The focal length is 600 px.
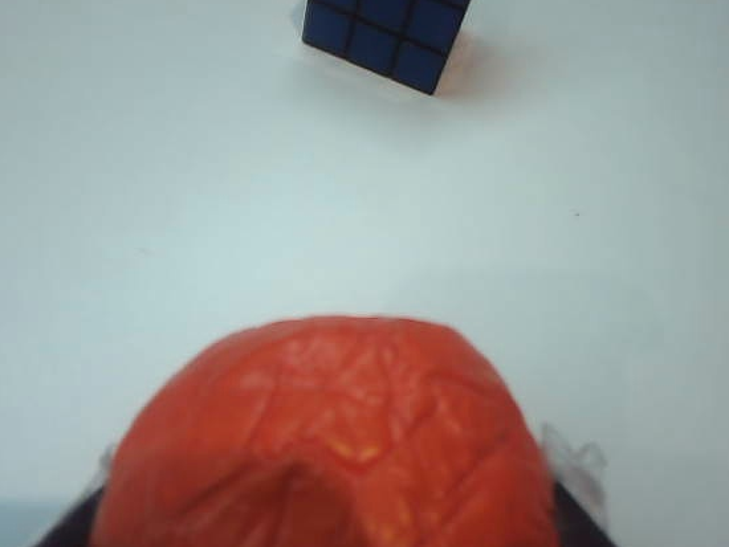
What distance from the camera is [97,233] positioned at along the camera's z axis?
18.0 centimetres

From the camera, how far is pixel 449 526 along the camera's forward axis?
0.245ft

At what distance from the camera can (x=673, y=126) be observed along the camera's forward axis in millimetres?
276

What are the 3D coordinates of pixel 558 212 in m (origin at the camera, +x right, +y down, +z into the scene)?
(0.074, -0.023, 0.226)

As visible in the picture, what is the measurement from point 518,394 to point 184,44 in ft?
0.598

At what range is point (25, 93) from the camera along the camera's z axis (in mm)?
207

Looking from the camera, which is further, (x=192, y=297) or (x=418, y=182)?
(x=418, y=182)

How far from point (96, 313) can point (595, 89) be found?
236 mm

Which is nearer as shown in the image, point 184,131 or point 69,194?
point 69,194

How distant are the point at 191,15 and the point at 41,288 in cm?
14.1

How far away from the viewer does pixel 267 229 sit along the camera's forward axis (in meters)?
0.193

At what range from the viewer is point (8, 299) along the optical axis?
162 mm

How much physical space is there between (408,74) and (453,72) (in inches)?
1.36

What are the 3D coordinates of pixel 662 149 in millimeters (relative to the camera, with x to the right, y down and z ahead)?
(133, -56, 264)

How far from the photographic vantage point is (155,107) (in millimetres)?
215

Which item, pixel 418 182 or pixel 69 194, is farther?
pixel 418 182

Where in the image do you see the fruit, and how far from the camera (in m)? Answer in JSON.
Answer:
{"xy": [326, 404], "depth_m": 0.082}

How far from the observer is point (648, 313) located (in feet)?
0.673
